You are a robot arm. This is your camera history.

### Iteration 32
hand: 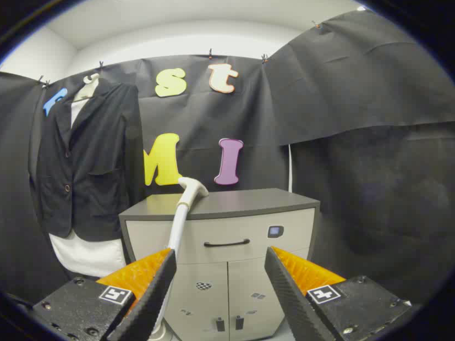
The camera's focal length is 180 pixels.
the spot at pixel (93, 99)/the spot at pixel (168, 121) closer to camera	The spot at pixel (93, 99).

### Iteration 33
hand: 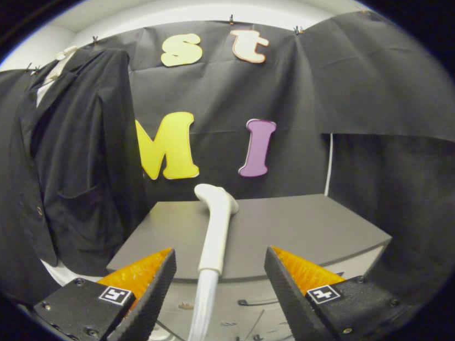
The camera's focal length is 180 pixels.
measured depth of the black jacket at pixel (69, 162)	27.3 cm.
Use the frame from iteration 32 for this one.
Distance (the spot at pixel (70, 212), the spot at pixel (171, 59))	140.7 cm.

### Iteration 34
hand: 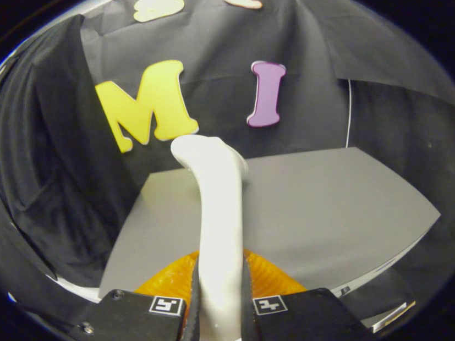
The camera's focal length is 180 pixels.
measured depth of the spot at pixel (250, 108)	71.3 cm.
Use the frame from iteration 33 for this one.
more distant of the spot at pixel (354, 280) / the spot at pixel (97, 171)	The spot at pixel (97, 171).
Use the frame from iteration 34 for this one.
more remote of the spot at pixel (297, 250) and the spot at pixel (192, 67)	The spot at pixel (192, 67).
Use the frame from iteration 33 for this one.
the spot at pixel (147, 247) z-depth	32.1 cm.
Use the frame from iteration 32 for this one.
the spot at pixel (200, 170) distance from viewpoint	119.5 cm.
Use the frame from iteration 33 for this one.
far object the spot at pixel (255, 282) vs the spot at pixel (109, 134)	The spot at pixel (109, 134).
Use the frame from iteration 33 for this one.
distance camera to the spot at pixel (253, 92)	89.0 cm.
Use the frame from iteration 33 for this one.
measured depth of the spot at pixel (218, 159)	94.0 cm.
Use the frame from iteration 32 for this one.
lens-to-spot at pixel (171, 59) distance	115.6 cm.
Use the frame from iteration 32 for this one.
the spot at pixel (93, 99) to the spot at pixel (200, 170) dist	84.1 cm.
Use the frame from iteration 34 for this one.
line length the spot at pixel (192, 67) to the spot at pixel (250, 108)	31.6 cm.
